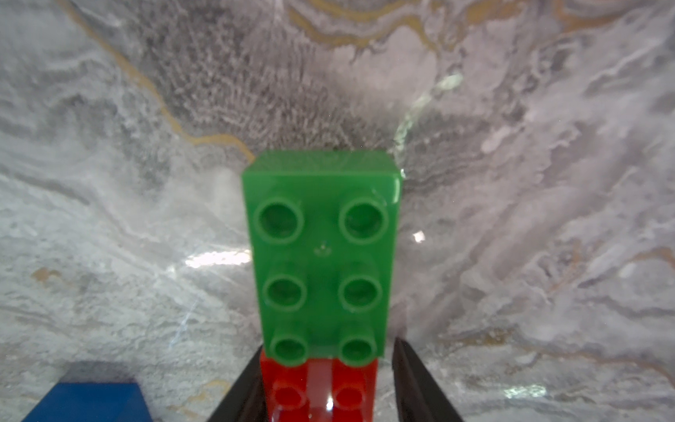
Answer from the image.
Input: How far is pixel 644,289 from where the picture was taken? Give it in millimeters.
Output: 88 mm.
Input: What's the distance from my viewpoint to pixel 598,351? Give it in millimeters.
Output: 99 mm.
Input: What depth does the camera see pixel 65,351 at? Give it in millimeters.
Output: 95 mm.
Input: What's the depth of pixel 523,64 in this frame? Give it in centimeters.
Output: 6.2 cm.
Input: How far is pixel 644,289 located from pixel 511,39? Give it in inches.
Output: 3.5 in.
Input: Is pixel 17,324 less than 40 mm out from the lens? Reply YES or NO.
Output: NO.
